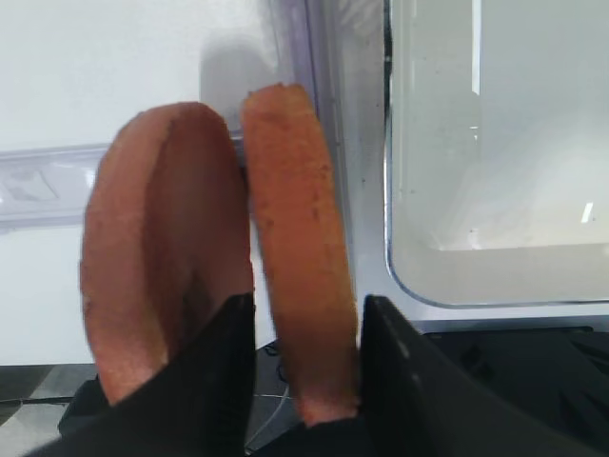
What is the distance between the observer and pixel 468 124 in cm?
16.8

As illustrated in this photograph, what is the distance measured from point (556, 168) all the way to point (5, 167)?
21.5 centimetres

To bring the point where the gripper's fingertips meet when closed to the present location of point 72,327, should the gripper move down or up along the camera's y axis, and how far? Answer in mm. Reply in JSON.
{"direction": "down", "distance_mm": 34}

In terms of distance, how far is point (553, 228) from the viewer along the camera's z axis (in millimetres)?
191

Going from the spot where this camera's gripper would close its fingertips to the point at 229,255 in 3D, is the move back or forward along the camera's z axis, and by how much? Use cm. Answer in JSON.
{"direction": "forward", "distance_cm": 2.8}

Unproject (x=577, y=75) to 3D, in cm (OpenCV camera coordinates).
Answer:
(9.0, -4.4, 15.6)

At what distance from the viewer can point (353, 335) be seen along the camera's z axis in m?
0.093

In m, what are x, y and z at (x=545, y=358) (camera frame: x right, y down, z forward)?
(0.232, 0.146, 0.454)

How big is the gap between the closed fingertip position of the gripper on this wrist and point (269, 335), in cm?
12.9

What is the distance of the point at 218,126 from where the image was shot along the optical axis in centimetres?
14.8

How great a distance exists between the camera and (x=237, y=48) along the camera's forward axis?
0.159 meters

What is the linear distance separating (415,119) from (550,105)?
0.046 metres

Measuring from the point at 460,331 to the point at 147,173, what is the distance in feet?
1.607

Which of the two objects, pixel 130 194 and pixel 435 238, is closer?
pixel 130 194

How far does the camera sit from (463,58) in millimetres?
156

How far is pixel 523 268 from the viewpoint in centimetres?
19.2

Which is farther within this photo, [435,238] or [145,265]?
[435,238]

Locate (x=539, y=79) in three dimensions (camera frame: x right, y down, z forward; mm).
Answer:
(78, -43, 158)

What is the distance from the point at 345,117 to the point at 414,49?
0.032 meters

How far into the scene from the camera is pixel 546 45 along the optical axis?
0.497 feet

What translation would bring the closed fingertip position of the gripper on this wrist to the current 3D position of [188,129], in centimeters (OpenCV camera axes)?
(-3.2, -4.9, 0.3)

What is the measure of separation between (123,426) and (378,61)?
13.1 centimetres

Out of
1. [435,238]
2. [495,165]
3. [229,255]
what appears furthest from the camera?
[435,238]

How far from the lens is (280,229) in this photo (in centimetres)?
9.1

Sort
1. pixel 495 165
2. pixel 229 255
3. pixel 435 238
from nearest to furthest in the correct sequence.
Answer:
pixel 229 255, pixel 495 165, pixel 435 238

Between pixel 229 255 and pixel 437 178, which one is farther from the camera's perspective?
pixel 437 178

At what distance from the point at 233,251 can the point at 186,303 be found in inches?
1.76
